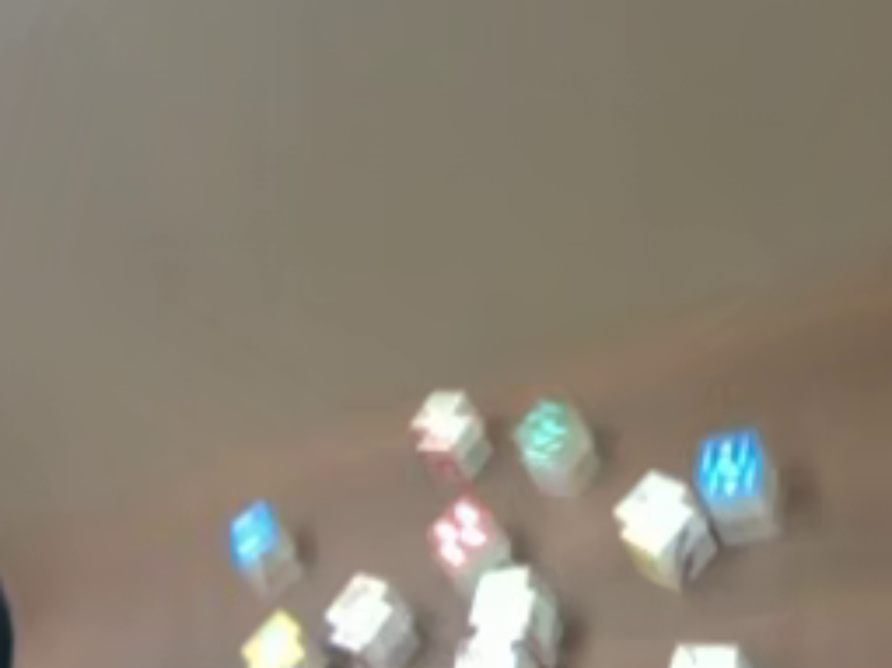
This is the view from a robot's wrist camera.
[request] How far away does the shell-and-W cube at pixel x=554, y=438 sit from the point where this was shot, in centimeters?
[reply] 63.6
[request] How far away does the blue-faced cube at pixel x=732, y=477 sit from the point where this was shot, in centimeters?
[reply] 54.1
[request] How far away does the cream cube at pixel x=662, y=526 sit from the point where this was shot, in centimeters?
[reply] 53.9
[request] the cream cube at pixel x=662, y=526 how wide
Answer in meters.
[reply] 0.048
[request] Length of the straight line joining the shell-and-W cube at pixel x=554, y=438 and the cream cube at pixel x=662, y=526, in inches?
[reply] 4.4
